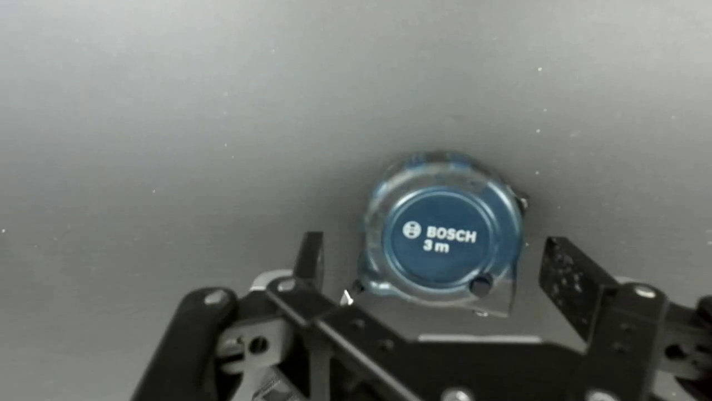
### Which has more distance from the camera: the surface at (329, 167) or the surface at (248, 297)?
The surface at (329, 167).

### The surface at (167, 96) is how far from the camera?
18.8 centimeters.

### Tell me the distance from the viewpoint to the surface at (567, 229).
17.8 centimeters.

